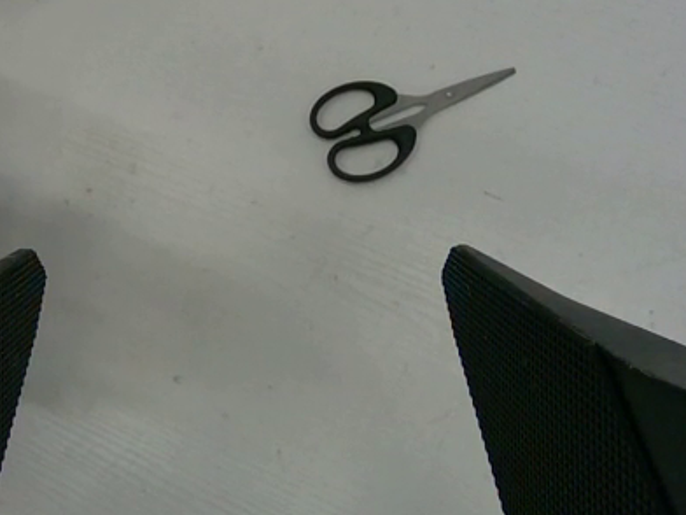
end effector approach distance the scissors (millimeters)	188
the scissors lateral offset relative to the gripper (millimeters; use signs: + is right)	+84
